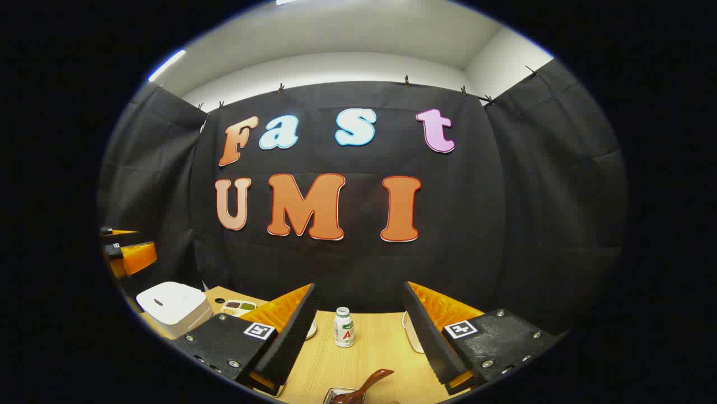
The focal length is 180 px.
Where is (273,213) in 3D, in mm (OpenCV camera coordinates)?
(-385, 39, 738)

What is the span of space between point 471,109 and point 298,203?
3.745 ft

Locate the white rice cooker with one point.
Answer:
(174, 303)

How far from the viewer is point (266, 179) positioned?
2.454ft

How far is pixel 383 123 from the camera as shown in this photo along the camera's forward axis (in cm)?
75.7

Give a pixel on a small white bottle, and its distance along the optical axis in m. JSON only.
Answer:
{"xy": [344, 326], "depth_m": 0.387}

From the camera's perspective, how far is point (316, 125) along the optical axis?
0.758 meters

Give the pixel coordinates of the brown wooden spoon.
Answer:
[368, 383]

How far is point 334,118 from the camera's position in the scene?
2.490 feet

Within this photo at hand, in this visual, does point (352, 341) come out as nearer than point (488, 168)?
Yes

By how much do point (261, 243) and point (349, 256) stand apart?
1.367 ft

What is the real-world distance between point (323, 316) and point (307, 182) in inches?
25.50

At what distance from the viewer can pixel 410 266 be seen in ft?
2.358

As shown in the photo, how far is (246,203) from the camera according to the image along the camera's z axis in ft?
2.432

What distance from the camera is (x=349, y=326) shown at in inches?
15.48

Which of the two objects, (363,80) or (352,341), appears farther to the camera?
(363,80)

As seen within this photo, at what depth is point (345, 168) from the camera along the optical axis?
74.6cm

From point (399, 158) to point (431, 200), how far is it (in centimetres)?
24.7

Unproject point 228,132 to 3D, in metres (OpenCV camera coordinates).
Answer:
(-0.770, -0.488, 0.753)

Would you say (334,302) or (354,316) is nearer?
(354,316)

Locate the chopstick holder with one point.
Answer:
(335, 397)
